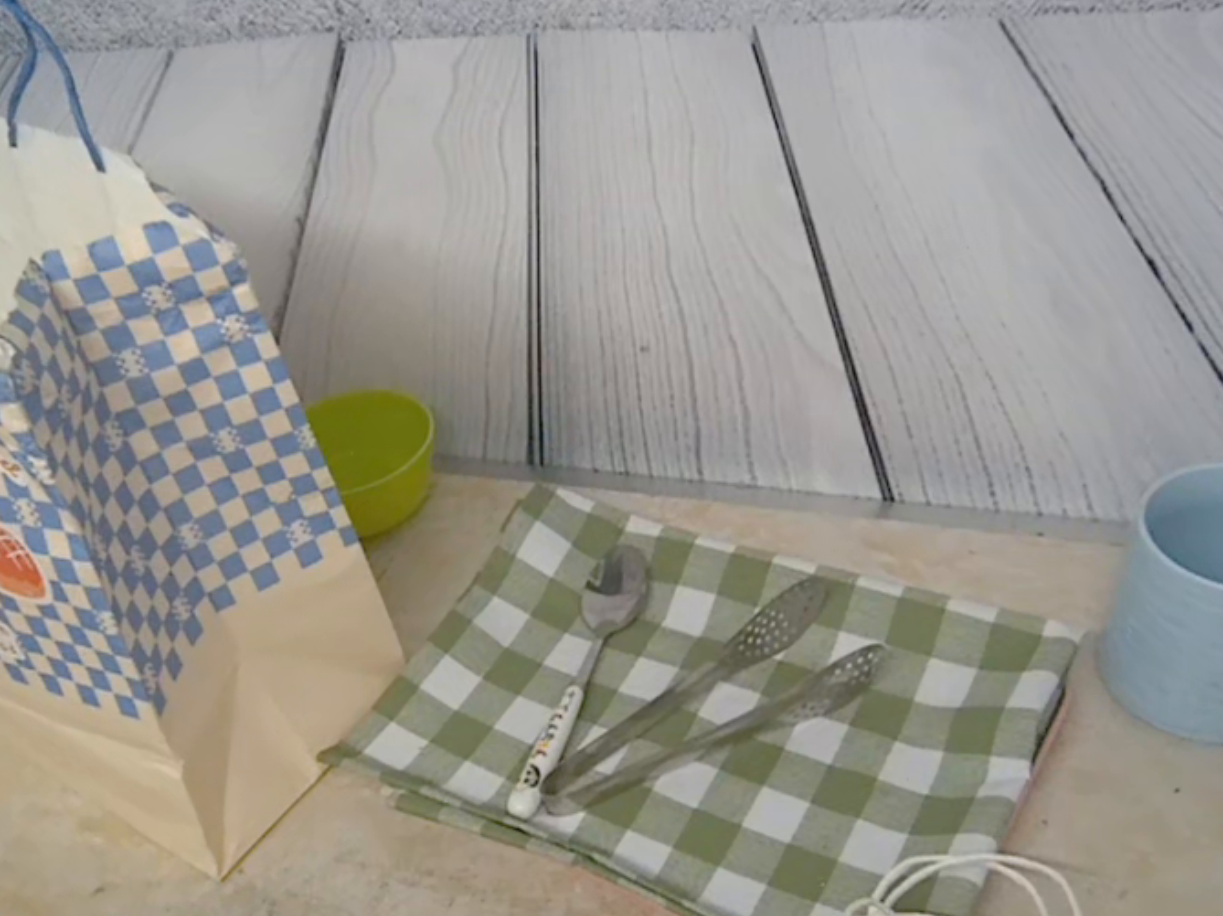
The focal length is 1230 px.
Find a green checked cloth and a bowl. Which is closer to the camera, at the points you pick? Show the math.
Green checked cloth: at (763, 836), depth: about 52.9 cm
Bowl: at (372, 432), depth: about 76.7 cm
Compare the depths: 52.9 < 76.7
Closer to the camera: green checked cloth
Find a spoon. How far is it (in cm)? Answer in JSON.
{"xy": [616, 591], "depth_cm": 64.5}
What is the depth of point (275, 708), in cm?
59.8
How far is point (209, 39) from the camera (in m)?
0.73
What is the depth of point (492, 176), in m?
0.70
